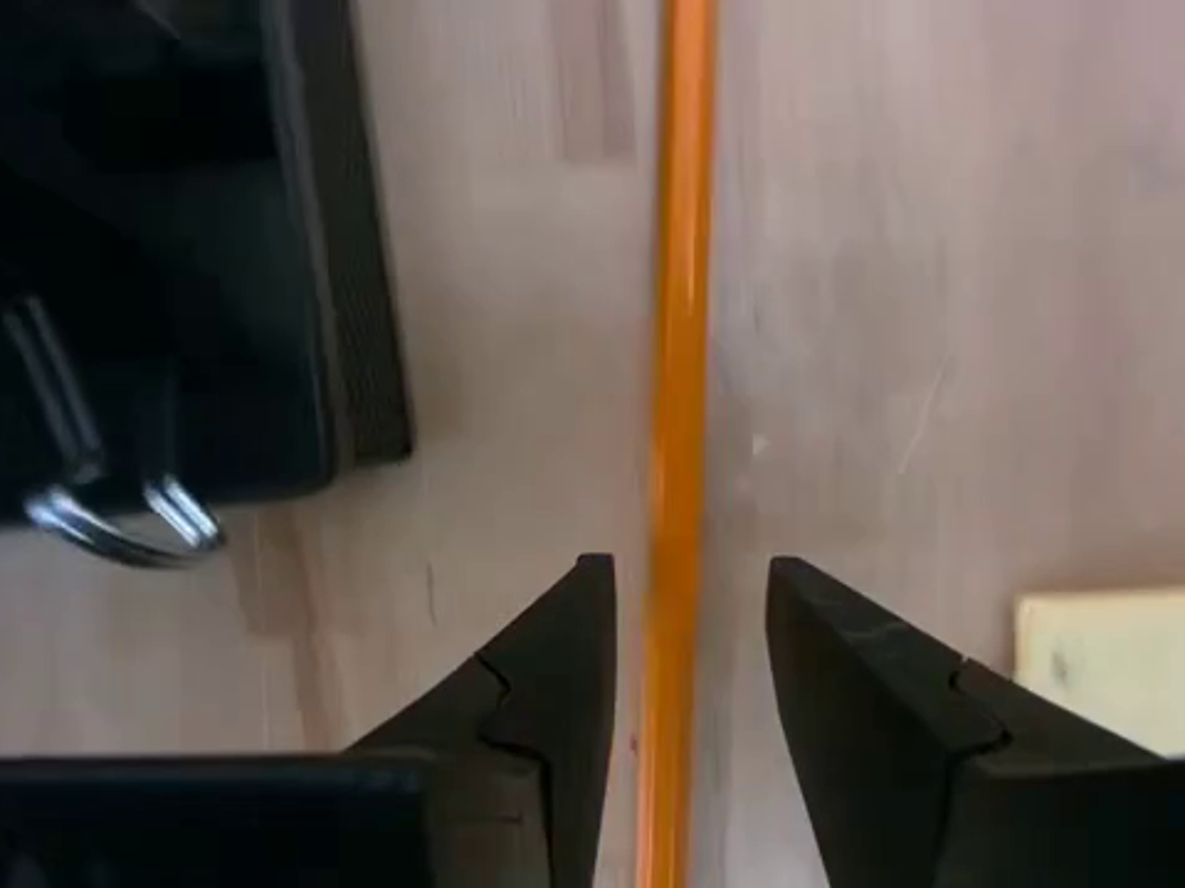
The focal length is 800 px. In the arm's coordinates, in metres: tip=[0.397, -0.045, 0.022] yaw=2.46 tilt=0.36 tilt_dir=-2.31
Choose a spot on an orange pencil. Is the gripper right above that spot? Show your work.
Orange pencil: at (690, 77)
Where the gripper would land: (684, 571)
Error right in the image ≈ 0.001 m
Error up in the image ≈ 0.077 m
Image right, in the arm's axes = (cos(yaw), sin(yaw)) = (cos(2.46), sin(2.46)) = (-0.777, 0.630)
Image up, in the arm's axes = (-sin(yaw), cos(yaw)) = (-0.630, -0.777)
Move = error right × image right + error up × image up = 0.001 × (-0.777, 0.630) + 0.077 × (-0.630, -0.777) = (-0.049, -0.059) m
New position = tip + move = (0.397, -0.045) + (-0.049, -0.059) = (0.348, -0.104) m
Length of the move = √((-0.049)² + (-0.059)²) = 0.077 m
Lined up (within 0.02 m)? 0.077 ≥ 0.02, so no
